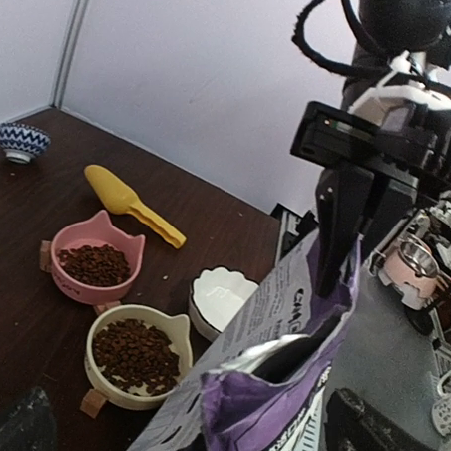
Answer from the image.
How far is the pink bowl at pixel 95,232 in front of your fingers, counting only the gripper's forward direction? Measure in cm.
~39 cm
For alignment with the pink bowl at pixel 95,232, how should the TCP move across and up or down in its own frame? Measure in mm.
145 mm left; 109 mm down
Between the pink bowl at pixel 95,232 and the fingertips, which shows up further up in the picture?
the pink bowl at pixel 95,232
